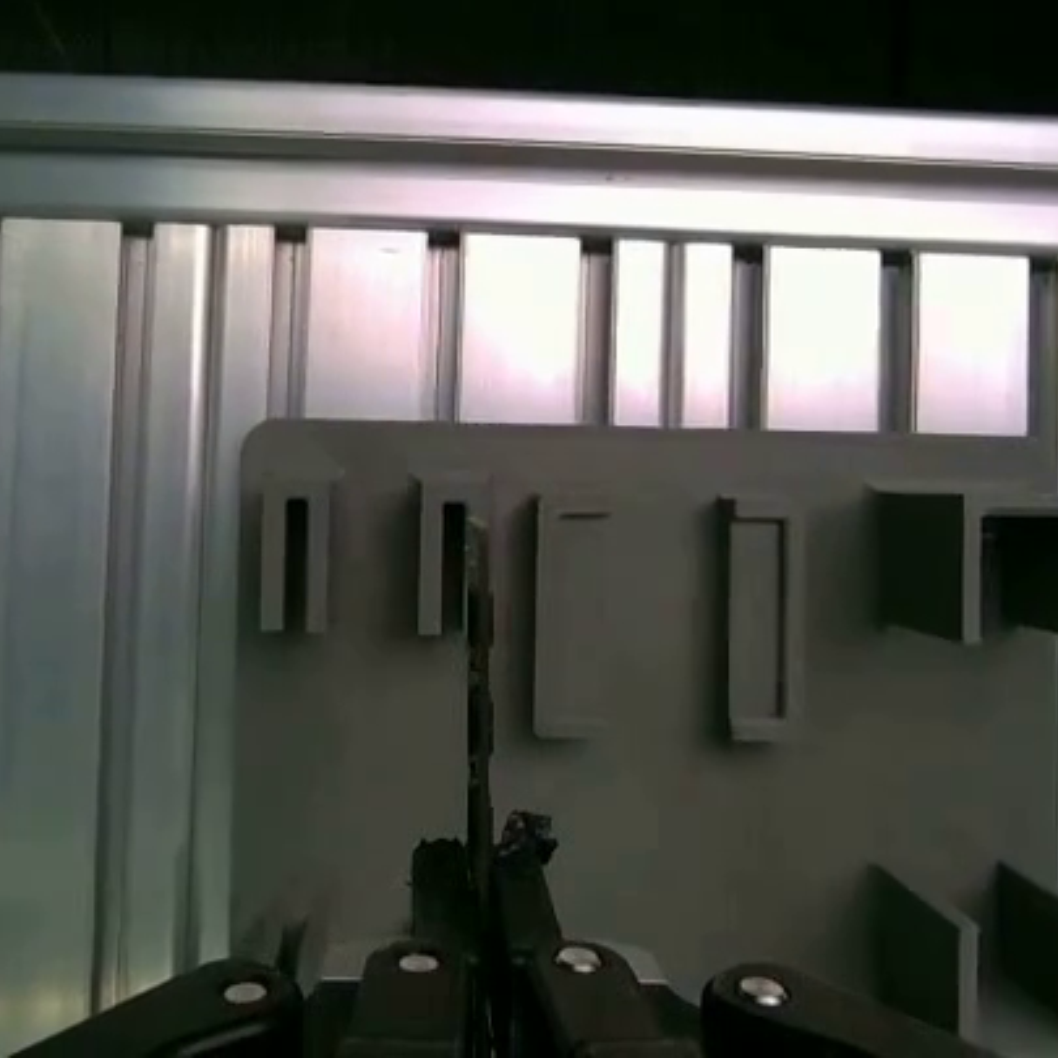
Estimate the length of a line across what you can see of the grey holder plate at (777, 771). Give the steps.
Real size ≈ 20.6 cm
Edge pixels: (239, 725), (1057, 746)
Apparent size = √((1057 − 239)² + (746 − 725)²) = 818 px
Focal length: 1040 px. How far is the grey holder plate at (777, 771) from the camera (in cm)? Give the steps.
Distance from the camera = focal length × real size ÷ apparent size = 1040 × 20.6 ÷ 818 = 26.2 cm
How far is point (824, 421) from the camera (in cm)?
26.7
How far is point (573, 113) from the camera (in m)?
0.266
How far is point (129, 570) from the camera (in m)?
0.262
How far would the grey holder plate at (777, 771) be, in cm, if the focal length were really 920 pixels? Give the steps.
Distance from the camera = focal length × real size ÷ apparent size = 920 × 20.6 ÷ 818 = 23.2 cm
